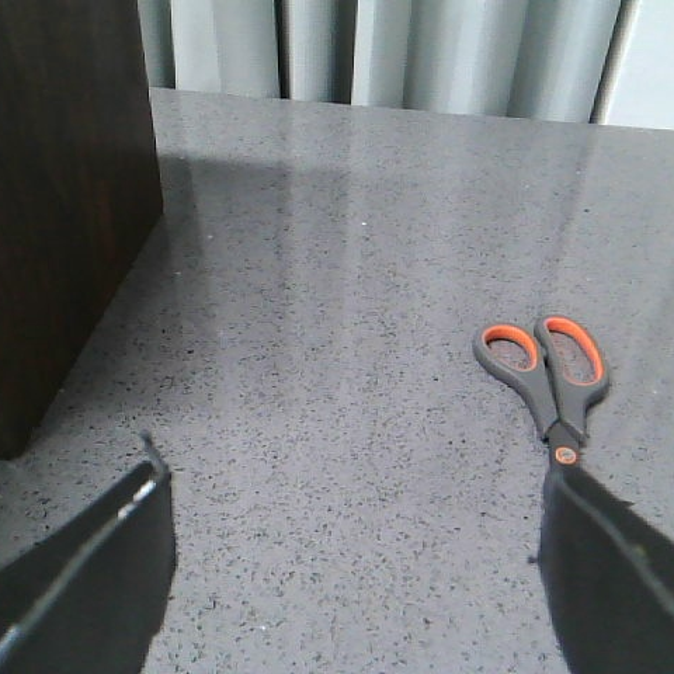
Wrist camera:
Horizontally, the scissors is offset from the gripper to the right.
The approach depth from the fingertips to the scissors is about 9.9 inches.
